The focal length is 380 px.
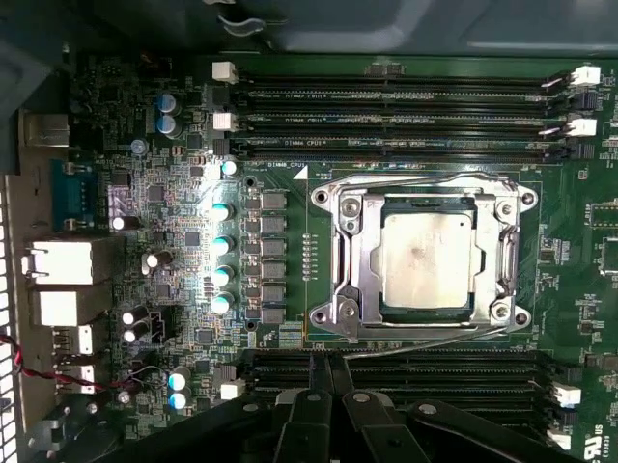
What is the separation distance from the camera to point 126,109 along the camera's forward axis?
170 mm

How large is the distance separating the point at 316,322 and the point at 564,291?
117 mm

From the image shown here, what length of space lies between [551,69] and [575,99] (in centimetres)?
2.1

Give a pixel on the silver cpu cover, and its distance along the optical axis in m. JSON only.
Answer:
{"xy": [353, 261], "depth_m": 0.171}

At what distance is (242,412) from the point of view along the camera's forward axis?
104mm

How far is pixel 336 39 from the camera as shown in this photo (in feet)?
0.53

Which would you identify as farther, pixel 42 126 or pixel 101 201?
pixel 101 201

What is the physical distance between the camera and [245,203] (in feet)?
0.57

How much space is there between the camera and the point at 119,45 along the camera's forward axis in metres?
0.16

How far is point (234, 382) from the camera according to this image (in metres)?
0.17

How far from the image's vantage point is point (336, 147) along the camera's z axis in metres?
0.17

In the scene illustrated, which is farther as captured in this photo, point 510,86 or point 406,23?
point 510,86

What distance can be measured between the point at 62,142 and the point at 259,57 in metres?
0.09

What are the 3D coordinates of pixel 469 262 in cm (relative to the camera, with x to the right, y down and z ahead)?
(7.2, 1.1, 16.9)

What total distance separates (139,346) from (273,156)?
0.355 feet

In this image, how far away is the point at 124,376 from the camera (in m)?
0.18

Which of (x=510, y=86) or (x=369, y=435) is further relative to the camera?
(x=510, y=86)

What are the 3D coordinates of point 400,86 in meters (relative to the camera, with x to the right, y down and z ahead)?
(0.041, -0.067, 0.167)
